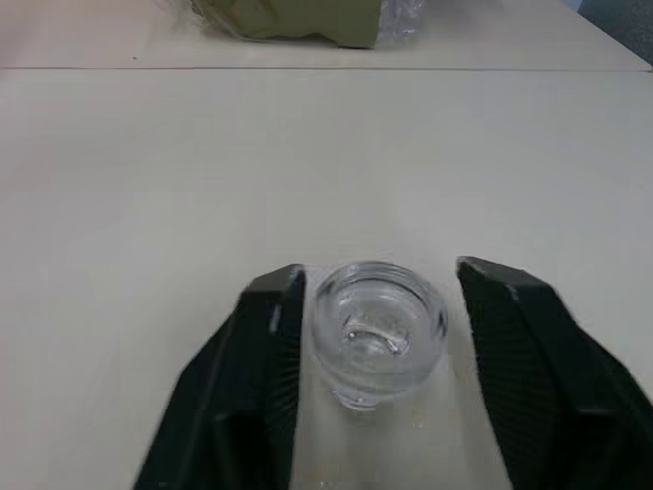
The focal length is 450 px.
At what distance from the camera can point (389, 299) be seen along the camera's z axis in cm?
11.2

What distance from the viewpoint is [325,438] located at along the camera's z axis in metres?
0.10

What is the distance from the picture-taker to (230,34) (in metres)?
0.26

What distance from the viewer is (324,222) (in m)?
0.16

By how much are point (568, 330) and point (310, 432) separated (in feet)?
0.20

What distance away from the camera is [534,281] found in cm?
7.8

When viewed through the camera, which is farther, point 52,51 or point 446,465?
point 52,51

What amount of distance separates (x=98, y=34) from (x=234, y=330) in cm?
25.0

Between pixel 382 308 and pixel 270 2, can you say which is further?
pixel 270 2

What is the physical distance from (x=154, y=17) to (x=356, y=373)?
263 mm

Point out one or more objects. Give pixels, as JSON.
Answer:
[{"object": "small clear glass stopper", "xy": [380, 331]}]

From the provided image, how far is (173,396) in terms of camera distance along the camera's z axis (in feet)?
0.21

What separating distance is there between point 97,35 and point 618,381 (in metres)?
0.29

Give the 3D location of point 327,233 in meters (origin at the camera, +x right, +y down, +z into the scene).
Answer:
(0.000, -0.004, 0.153)

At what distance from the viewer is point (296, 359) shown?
90mm

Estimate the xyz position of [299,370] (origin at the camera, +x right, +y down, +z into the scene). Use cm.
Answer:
(-0.6, 2.6, 9.3)

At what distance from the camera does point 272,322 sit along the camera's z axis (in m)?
0.07

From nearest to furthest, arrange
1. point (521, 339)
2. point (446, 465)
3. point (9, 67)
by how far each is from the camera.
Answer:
1. point (521, 339)
2. point (446, 465)
3. point (9, 67)
